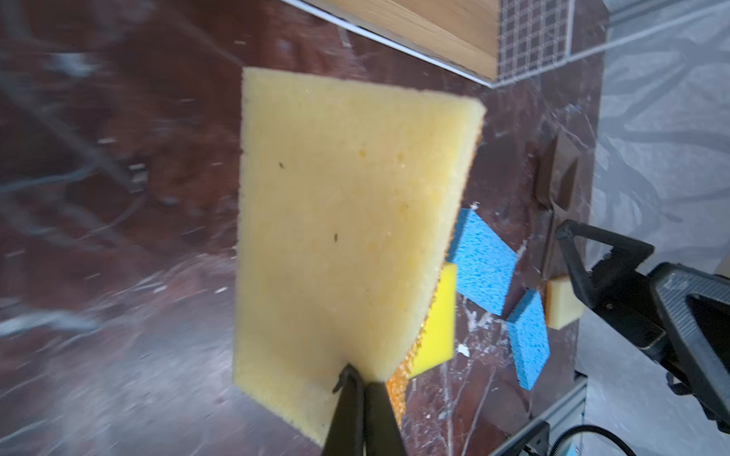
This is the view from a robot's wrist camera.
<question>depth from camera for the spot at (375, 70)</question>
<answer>about 229 mm</answer>
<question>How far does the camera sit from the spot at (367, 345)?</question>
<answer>about 77 mm</answer>
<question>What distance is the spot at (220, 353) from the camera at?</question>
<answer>about 178 mm</answer>
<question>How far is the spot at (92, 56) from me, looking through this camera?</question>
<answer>about 132 mm</answer>
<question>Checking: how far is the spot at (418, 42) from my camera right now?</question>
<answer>about 237 mm</answer>
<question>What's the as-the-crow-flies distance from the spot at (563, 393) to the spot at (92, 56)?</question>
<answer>about 765 mm</answer>
